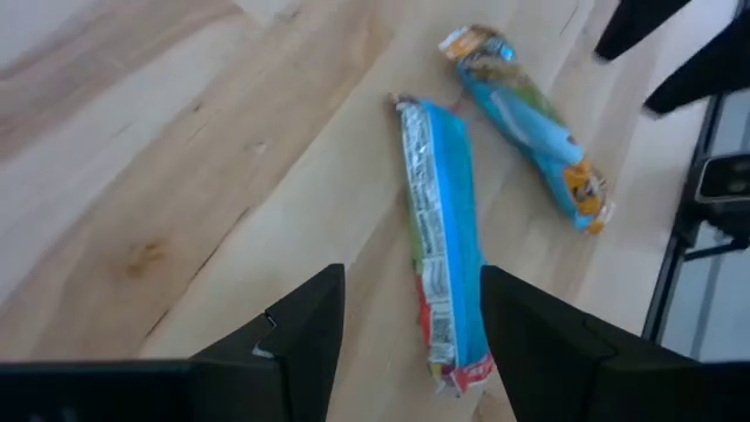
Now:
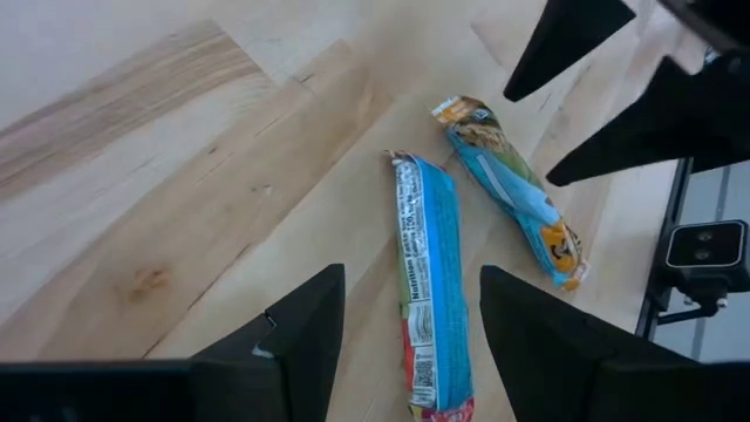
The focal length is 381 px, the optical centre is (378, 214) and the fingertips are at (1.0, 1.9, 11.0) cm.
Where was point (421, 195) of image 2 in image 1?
[430, 142]
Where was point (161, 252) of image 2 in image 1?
[154, 223]
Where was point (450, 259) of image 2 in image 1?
[464, 210]
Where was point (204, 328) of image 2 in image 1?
[209, 301]
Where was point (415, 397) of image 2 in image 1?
[433, 355]
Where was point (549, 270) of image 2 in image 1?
[570, 213]
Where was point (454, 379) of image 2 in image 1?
[471, 336]
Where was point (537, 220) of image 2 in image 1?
[558, 162]
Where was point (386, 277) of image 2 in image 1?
[398, 232]
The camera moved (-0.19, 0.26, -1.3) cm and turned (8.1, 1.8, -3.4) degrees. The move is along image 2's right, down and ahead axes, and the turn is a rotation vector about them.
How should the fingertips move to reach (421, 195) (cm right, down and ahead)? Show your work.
Same point in image 1: (430, 142)
Lens distortion: small
With the camera's turn undone = (430, 142) rotated by (-8.1, -1.8, 3.4) degrees = (420, 200)
Disparity in y = 200 - 195 = 5 px, too small to triangulate
Estimated depth ≈ 17.5 cm
Right of the camera = (x - centre x) · depth / focal length = (421 - 378) · 17.5 / 381 = 2.0 cm
Down from the camera = (y - centre y) · depth / focal length = (195 - 214) · 17.5 / 381 = -0.9 cm
From the fingertips = (right, down, depth) - fingertips = (2.0, -0.9, 17.5) - (1.0, 1.9, 11.0) = (1.0, -2.8, 6.5) cm
Between the fingers? no
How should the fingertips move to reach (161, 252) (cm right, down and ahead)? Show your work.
Same point in image 1: (154, 223)
Lens distortion: small
With the camera's turn undone = (154, 223) rotated by (-8.1, -1.8, 3.4) degrees = (133, 264)
Disparity in x = 133 - 161 = -28 px
Pixels from centre = 133 - 378 = -245 px
Depth = (focal length · move right - pixels from centre · move ahead) / disparity = (381 · (-0.19) - (-245) · (-1.3)) / (-28) = (-72.39 - 318.5) / (-28) = -390.89 / (-28) = 14.0 cm
Right of the camera = (x - centre x) · depth / focal length = (161 - 378) · 14.0 / 381 = -8.0 cm
Down from the camera = (y - centre y) · depth / focal length = (252 - 214) · 14.0 / 381 = 1.4 cm
From the fingertips = (right, down, depth) - fingertips = (-8.0, 1.4, 14.0) - (1.0, 1.9, 11.0) = (-9.0, -0.5, 3.0) cm
Between the fingers? no
